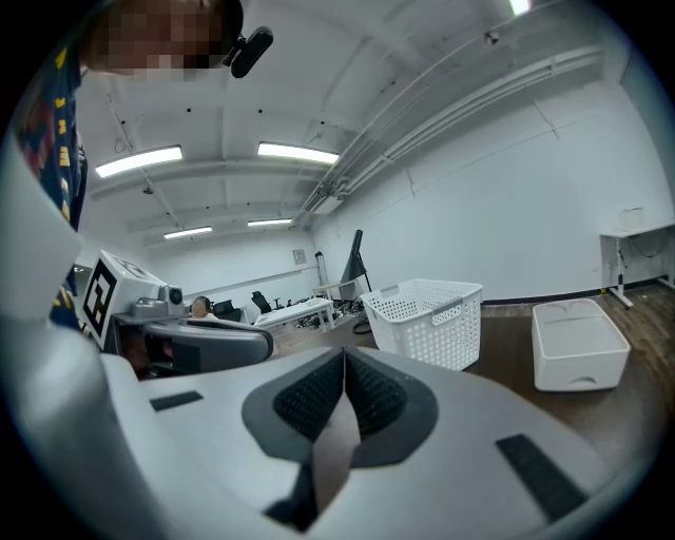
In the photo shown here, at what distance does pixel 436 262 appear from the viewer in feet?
8.563

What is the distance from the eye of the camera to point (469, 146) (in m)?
1.665

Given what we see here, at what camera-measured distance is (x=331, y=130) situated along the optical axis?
242.6 cm

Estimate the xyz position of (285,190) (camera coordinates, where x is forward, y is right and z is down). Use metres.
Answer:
(3.847, -1.568, -2.094)

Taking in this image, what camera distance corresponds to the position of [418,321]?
11.34 inches

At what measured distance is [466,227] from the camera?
206.4 cm

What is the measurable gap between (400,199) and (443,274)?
166.4cm

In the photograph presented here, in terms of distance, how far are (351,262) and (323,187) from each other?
343.9 cm

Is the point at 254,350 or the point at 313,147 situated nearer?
the point at 254,350

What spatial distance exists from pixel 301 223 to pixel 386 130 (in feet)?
13.040

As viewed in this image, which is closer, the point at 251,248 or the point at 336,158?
the point at 336,158

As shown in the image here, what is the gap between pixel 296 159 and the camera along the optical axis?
2813 millimetres

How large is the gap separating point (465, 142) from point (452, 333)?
2991mm

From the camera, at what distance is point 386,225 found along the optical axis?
334.3cm

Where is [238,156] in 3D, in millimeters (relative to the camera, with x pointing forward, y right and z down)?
(2294, -1974, -2108)

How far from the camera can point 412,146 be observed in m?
2.069

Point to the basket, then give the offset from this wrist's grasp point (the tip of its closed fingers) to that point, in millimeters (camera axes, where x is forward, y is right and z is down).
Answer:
(427,316), offset (181, 173, 43)

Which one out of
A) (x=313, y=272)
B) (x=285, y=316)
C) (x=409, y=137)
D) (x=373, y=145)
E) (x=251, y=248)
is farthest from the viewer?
(x=313, y=272)
